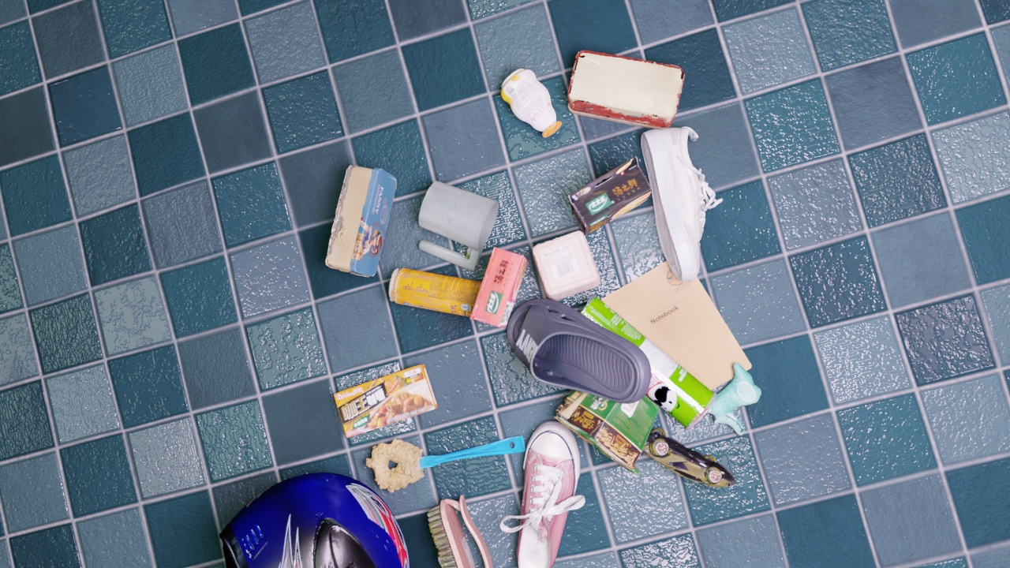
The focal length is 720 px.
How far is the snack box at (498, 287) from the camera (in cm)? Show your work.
Edges: (511, 252), (487, 324)
True span ≈ 11.6 cm
Span in the image = √((511 - 487)² + (324 - 252)²) = 76 px
Depth = focal length · true span / span in the image = 720 · 11.6 / 76 = 109.9 cm
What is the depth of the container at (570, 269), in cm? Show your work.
Edges: (555, 238), (574, 295)
True span ≈ 9.1 cm
Span in the image = √((574 - 555)² + (295 - 238)²) = 60 px
Depth = focal length · true span / span in the image = 720 · 9.1 / 60 = 109.2 cm
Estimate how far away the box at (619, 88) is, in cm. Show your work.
Edges: (569, 81), (680, 100)
True span ≈ 17.3 cm
Span in the image = √((680 - 569)² + (100 - 81)²) = 113 px
Depth = focal length · true span / span in the image = 720 · 17.3 / 113 = 110.2 cm
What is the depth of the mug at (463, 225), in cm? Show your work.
Edges: (419, 209), (490, 234)
True span ≈ 11.9 cm
Span in the image = √((490 - 419)² + (234 - 209)²) = 75 px
Depth = focal length · true span / span in the image = 720 · 11.9 / 75 = 114.2 cm
